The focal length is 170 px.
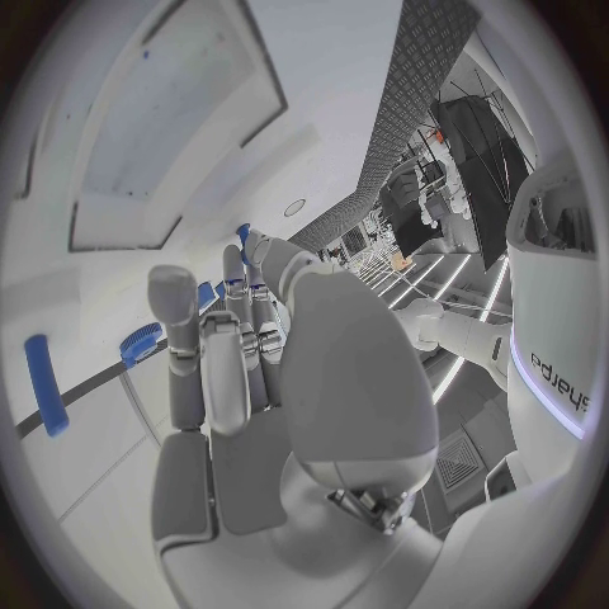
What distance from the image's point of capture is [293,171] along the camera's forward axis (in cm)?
9.8

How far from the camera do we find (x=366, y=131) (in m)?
0.097

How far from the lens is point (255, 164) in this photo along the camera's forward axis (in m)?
0.070

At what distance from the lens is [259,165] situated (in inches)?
2.86

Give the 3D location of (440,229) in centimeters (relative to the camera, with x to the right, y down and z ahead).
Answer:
(305.2, -128.6, 275.3)

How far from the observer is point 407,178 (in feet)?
4.718

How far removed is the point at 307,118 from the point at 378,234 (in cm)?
371.5

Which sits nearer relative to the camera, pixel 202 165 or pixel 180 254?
pixel 202 165

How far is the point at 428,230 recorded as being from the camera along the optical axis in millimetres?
2690

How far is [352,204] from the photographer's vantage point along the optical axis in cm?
29.4

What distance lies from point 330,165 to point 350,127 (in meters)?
0.035

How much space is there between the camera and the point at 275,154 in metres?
0.073

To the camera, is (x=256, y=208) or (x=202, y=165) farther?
(x=256, y=208)

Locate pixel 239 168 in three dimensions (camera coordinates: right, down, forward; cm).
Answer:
(-2.6, -4.9, 6.5)

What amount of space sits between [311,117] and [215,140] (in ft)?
0.170

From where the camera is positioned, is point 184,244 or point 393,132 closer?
point 184,244

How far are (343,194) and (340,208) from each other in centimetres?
7.9

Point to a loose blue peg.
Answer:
(46,385)
